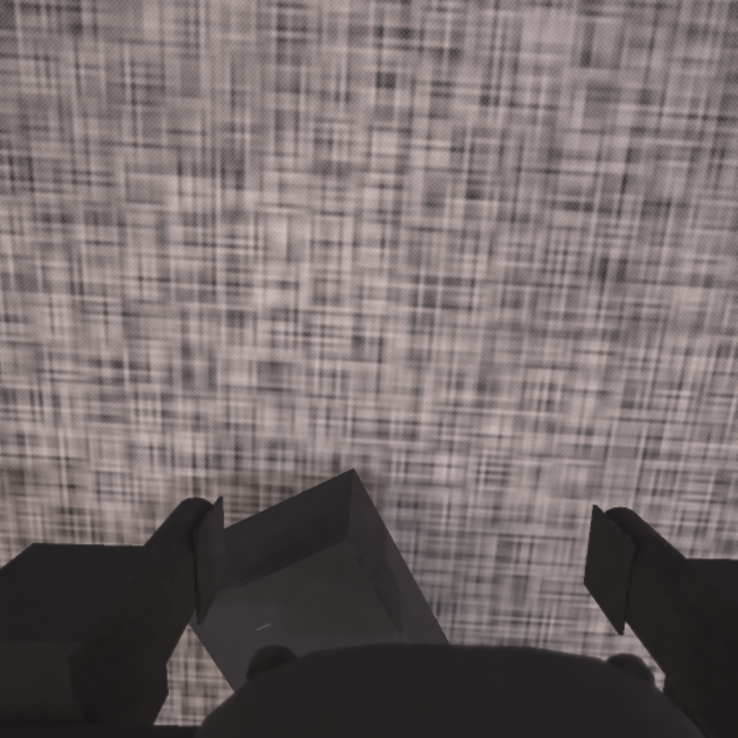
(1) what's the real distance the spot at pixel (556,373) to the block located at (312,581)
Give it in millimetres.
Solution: 83
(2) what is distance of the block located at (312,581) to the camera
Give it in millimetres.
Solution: 105
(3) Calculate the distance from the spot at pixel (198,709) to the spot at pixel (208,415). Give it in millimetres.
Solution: 101
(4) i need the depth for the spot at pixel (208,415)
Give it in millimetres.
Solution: 135
